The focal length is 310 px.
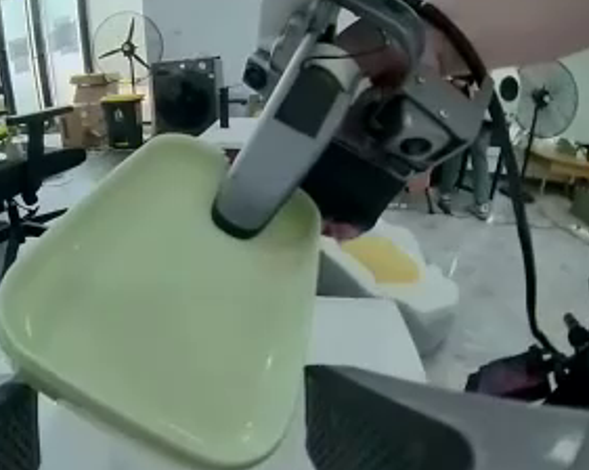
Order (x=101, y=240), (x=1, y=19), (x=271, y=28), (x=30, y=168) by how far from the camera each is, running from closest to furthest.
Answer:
(x=101, y=240)
(x=271, y=28)
(x=30, y=168)
(x=1, y=19)

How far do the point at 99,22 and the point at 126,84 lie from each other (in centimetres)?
98.1

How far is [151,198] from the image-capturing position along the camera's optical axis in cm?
10.9

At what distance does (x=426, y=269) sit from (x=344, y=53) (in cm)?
146.7

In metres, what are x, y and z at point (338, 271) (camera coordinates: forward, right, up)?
(1.173, 0.156, -0.128)

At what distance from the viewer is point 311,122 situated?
0.125m

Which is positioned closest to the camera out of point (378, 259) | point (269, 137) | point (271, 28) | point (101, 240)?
point (101, 240)

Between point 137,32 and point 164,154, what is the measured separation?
11.819 ft

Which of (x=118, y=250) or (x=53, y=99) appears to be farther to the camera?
(x=53, y=99)

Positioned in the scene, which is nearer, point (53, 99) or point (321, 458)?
point (321, 458)

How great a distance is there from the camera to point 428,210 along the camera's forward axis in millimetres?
2601

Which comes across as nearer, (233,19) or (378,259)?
(378,259)

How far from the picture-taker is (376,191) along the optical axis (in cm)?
18.8

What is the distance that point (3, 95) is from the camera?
2817mm

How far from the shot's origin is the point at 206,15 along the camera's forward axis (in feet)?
8.470

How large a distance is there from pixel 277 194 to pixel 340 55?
77 mm

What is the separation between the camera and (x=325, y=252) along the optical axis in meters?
1.203

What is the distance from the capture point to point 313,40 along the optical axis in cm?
14.1

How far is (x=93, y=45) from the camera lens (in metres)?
2.781

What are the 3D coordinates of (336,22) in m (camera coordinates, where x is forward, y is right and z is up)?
(0.151, 0.029, 0.107)

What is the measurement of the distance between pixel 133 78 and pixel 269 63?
3.388 m

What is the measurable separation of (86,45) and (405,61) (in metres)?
4.204

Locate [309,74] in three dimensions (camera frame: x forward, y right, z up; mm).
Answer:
(129, 9, 67)
